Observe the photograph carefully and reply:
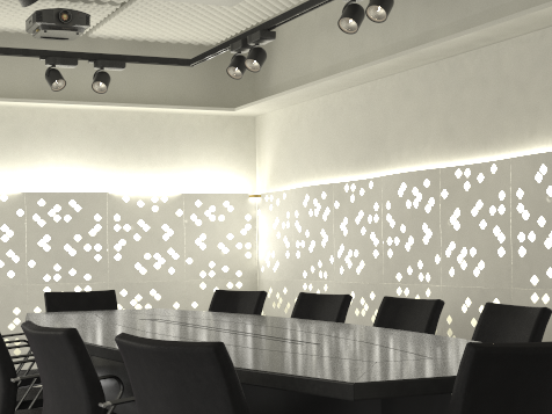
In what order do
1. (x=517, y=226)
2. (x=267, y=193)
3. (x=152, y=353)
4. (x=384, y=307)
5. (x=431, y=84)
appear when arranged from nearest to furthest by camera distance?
(x=152, y=353) → (x=384, y=307) → (x=517, y=226) → (x=431, y=84) → (x=267, y=193)

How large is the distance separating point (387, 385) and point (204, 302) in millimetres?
5400

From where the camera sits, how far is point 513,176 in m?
5.22

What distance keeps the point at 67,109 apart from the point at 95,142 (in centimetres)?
31

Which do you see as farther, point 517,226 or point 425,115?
point 425,115

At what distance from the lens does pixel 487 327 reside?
3827 millimetres

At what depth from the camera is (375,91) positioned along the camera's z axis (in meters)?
6.52

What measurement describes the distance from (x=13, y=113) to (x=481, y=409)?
5637 mm

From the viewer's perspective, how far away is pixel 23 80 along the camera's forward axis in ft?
23.9

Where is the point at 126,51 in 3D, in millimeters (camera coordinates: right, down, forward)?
(-1109, -1152, 7651)

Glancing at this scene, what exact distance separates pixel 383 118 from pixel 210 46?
2.03 metres

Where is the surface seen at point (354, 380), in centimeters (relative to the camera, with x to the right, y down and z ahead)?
(18, 40, 235)

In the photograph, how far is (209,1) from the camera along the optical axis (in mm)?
4942

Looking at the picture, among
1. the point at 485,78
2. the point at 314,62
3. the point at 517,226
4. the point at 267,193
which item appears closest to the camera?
the point at 517,226

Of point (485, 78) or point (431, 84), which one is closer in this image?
point (485, 78)

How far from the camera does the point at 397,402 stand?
2710 millimetres

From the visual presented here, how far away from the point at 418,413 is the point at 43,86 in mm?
5249

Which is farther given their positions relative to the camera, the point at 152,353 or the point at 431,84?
the point at 431,84

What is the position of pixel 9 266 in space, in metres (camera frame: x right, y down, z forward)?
(-1.85, 0.41, 7.03)

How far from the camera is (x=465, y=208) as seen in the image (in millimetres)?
5574

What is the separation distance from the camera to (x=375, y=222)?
251 inches

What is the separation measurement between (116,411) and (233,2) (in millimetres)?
2052

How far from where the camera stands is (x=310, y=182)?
728 cm
